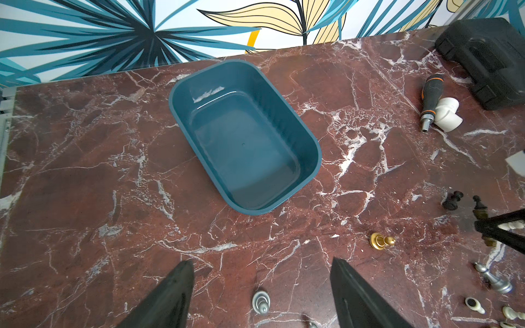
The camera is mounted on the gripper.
### How long is the white elbow fitting, in cm? Answer in a sentence.
I make the white elbow fitting about 7.1 cm.

### What's farther from the viewpoint: the gold pawn or the white elbow fitting? Answer in a sentence.
The more distant is the white elbow fitting.

